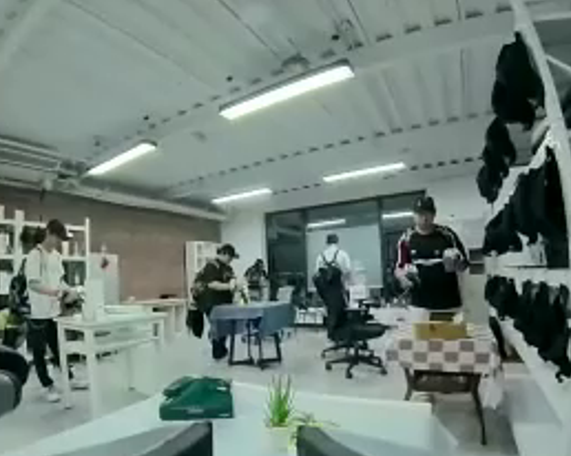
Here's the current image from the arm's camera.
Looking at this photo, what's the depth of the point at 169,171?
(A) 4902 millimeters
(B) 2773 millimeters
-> A
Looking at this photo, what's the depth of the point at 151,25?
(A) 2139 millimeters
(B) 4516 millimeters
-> A
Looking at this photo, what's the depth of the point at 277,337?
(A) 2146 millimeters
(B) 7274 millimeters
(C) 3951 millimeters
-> C
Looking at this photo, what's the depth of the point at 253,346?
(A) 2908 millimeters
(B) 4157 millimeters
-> B
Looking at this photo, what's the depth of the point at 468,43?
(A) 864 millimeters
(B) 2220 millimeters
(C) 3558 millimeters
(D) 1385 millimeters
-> B
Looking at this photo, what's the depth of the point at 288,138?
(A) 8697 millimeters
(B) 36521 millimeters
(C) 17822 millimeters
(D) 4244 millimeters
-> D
